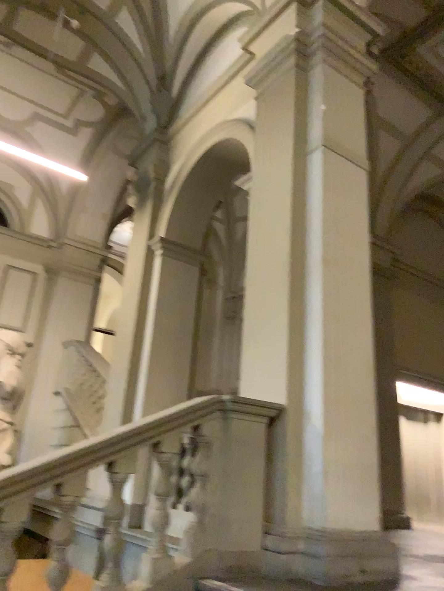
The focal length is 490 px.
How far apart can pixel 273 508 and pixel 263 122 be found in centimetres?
323

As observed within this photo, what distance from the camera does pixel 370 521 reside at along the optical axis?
3.32 meters

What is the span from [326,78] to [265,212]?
4.41 ft

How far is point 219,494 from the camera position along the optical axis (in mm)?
3020

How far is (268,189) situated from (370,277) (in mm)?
1119

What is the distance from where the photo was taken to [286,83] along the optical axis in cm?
441

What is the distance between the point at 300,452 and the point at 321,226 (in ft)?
5.48

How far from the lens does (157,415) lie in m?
2.95

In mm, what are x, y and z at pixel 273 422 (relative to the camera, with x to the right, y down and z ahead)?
(335, 863, 3314)

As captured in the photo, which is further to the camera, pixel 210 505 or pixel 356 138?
pixel 356 138

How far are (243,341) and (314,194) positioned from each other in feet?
4.23

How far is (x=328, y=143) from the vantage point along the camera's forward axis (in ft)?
13.6

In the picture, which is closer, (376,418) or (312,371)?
(312,371)

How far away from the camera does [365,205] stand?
4.14 meters

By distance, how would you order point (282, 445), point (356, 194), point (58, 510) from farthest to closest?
point (356, 194), point (282, 445), point (58, 510)

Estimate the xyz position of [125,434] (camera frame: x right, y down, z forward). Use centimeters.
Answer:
(-55, 78, 276)

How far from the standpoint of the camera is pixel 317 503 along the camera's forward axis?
3137 millimetres

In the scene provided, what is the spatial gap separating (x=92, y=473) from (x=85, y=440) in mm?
196

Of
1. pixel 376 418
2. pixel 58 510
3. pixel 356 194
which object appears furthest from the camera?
pixel 356 194

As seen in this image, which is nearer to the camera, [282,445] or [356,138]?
[282,445]

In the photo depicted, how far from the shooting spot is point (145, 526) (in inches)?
109

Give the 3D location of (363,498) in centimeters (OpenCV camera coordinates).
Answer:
(95, 138, 334)

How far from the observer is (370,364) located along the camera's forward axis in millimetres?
3689
